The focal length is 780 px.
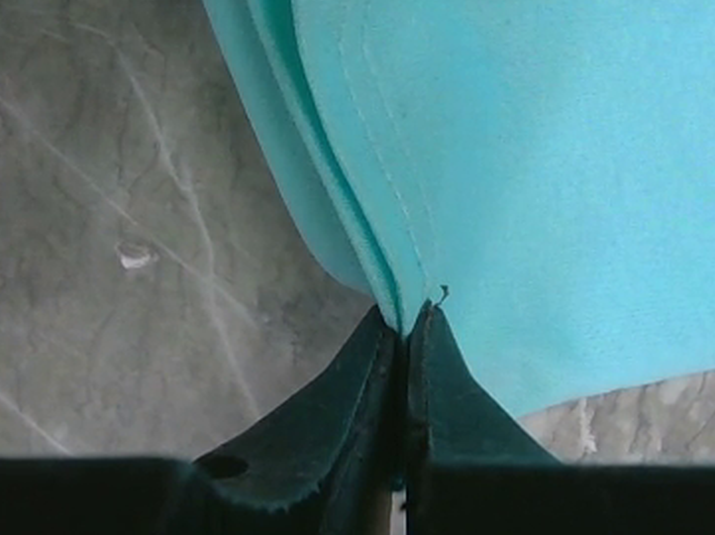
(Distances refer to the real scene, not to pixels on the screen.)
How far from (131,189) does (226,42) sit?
0.039 metres

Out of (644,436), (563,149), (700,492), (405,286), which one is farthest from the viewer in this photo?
(644,436)

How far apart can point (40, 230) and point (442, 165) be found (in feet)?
0.289

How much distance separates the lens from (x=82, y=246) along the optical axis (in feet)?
0.578

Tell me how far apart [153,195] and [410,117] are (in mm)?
59

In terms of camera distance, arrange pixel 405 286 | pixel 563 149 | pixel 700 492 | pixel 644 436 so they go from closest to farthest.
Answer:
1. pixel 700 492
2. pixel 405 286
3. pixel 563 149
4. pixel 644 436

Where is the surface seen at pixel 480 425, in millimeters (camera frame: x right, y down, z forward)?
(14, 18, 88)

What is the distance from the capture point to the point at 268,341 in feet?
0.604

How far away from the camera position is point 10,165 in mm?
171

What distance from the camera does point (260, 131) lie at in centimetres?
16.4

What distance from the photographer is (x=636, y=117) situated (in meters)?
0.165

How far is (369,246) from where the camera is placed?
145mm

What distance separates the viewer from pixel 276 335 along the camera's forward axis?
0.184 m

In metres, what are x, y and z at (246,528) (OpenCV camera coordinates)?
(-0.006, 0.014, 0.044)

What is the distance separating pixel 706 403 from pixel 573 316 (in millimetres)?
48

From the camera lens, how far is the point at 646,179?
0.556 feet

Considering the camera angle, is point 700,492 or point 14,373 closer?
point 700,492

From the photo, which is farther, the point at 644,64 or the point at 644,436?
the point at 644,436

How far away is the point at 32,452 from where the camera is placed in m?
0.190

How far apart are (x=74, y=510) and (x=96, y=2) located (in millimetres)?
148

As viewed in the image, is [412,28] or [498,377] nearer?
[412,28]

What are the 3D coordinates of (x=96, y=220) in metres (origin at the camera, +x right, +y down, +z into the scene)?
(-0.056, -0.010, 0.175)

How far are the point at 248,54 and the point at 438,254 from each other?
0.189 feet
